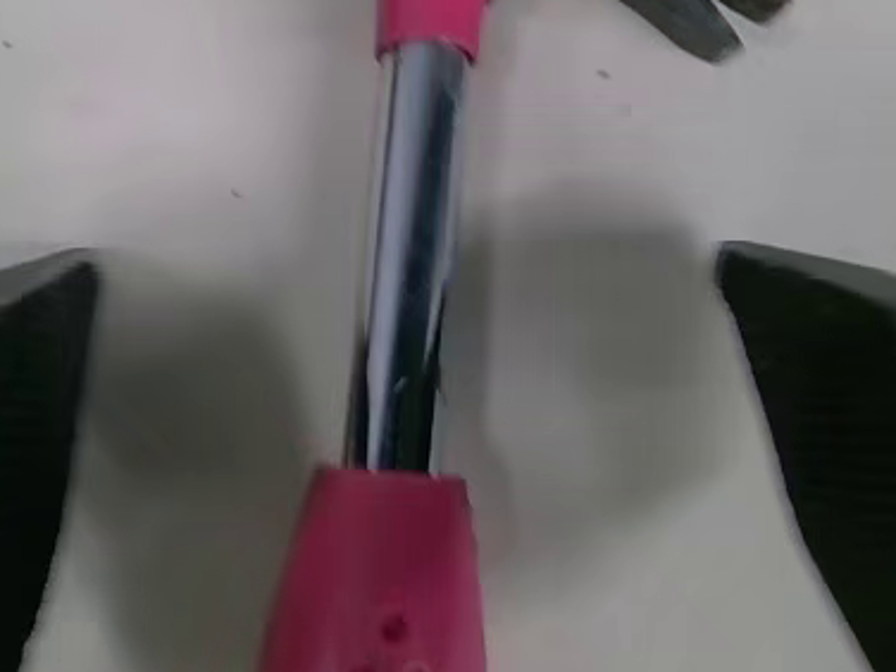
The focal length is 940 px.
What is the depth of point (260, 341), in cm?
10.1
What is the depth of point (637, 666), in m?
0.10
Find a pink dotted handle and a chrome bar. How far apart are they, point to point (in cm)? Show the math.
Pink dotted handle: at (370, 668), depth: about 8.1 cm
Chrome bar: at (413, 215), depth: about 9.5 cm
Gap across the image: about 4.0 cm
Depth gap = 9.5 - 8.1 = 1.4 cm
Distance = sqrt(gap across the image^2 + depth gap^2) = sqrt(4.0^2 + 1.4^2) = 4.2 cm
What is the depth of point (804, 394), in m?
0.08
